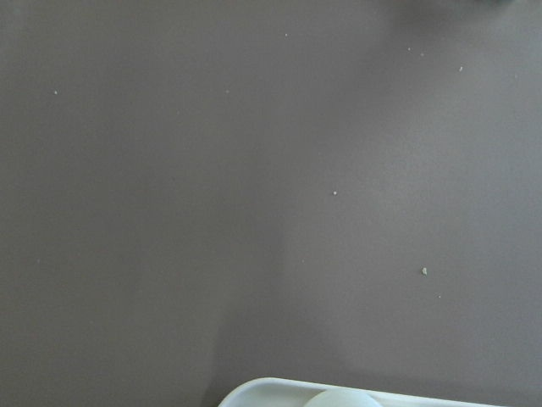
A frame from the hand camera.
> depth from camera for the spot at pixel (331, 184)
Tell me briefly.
280 mm or so.
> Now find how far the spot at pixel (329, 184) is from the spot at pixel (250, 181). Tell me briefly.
56 mm
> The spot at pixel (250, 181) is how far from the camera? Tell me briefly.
Its depth is about 272 mm.
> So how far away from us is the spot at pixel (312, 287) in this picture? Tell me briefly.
Approximately 258 mm.
